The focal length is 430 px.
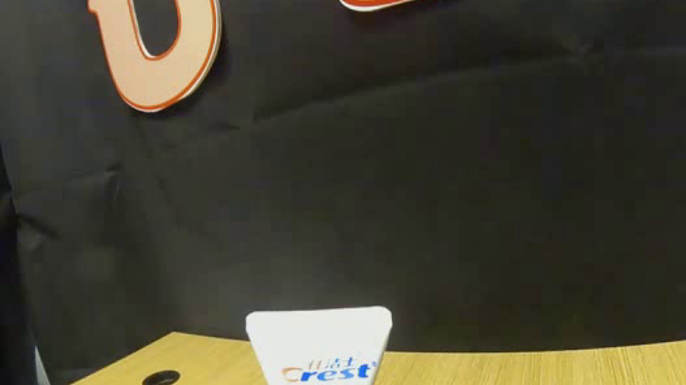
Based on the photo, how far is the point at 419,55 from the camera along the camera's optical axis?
313 mm

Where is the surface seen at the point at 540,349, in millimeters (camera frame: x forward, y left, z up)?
(330, -188, -158)

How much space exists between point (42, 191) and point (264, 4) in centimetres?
51.6

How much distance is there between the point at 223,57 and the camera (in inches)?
15.93

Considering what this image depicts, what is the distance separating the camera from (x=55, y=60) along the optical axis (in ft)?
1.824

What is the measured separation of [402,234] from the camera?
1.203 ft

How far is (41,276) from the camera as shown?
0.578 meters

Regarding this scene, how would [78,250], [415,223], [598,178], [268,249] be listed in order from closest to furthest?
[598,178] → [415,223] → [268,249] → [78,250]

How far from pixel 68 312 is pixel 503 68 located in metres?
0.745

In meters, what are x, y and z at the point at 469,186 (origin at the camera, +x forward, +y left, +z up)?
(0.326, -0.102, 0.007)

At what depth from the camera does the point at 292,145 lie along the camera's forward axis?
0.395m

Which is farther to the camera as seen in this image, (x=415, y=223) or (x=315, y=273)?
(x=315, y=273)

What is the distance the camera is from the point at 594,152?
27.0 cm

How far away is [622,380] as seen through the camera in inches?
10.03

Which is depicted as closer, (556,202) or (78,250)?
(556,202)

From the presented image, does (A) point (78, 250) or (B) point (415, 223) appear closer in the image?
(B) point (415, 223)

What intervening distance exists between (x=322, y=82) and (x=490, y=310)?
27.5 cm

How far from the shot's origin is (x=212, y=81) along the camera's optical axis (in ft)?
1.380

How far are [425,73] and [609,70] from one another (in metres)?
0.146

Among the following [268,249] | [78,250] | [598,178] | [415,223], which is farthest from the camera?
[78,250]

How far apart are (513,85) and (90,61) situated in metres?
0.601

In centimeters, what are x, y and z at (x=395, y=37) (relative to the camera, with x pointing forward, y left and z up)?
(31.7, -4.3, 14.5)

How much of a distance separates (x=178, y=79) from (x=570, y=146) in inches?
16.15
